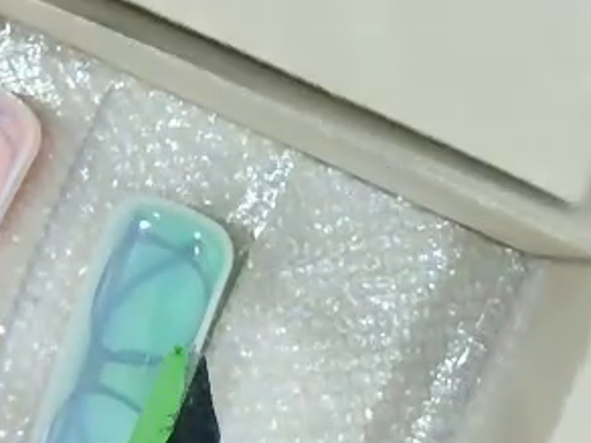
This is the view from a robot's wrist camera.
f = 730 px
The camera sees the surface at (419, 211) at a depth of 34.5 cm.
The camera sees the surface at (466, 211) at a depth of 30.7 cm.
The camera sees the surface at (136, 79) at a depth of 35.4 cm.
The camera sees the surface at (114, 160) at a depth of 35.5 cm.
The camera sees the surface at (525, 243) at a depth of 31.2 cm.
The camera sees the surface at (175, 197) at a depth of 35.3 cm.
